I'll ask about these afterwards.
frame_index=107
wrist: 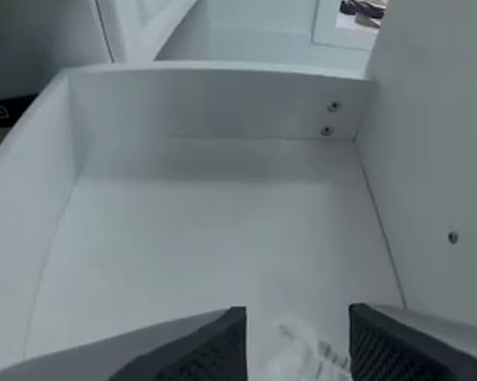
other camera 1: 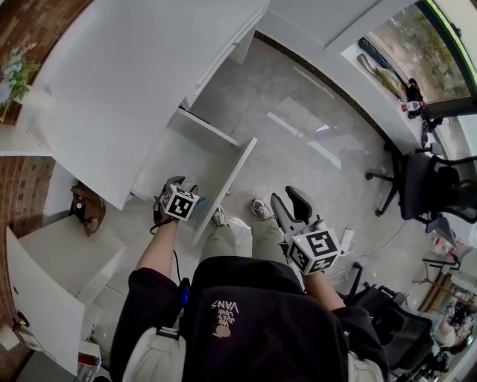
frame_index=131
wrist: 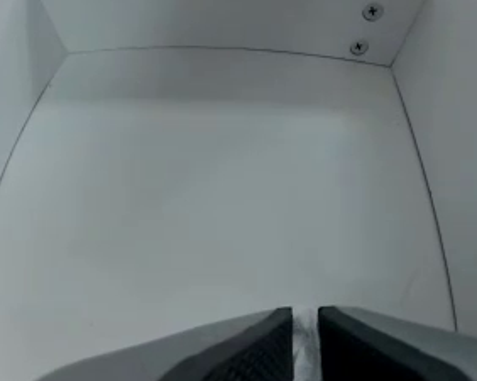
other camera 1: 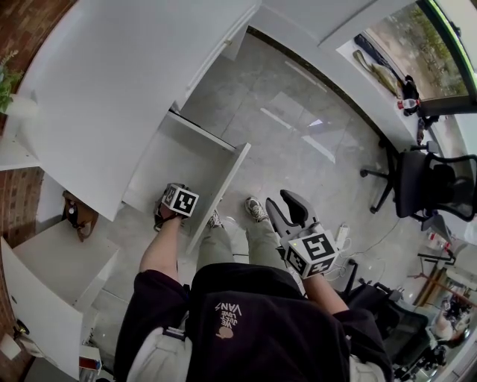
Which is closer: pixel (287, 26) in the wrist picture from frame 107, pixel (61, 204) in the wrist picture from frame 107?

Pixel (61, 204) in the wrist picture from frame 107, by the look of it.

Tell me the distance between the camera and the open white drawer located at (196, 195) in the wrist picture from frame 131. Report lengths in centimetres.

Approximately 14.7 centimeters.

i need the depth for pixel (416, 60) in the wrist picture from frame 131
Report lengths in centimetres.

Somewhere near 14.4 centimeters.

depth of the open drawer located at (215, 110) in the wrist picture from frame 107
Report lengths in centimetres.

I'd say 24.7 centimeters.

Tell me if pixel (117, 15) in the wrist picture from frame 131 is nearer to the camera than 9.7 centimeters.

No

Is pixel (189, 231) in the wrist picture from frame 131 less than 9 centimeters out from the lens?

No

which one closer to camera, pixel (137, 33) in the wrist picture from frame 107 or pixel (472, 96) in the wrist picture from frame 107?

Pixel (472, 96) in the wrist picture from frame 107 sits closer.

